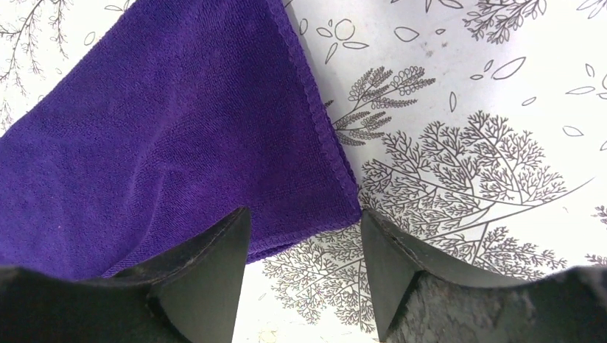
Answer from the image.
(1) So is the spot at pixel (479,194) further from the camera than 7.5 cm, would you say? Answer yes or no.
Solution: Yes.
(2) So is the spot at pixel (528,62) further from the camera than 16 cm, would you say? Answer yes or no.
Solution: No.
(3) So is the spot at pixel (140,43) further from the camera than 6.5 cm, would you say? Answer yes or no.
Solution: Yes.
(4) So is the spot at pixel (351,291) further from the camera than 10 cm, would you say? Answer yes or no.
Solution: Yes.
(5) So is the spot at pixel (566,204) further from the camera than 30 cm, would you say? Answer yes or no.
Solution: No.
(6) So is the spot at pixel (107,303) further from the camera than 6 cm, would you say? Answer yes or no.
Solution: No.
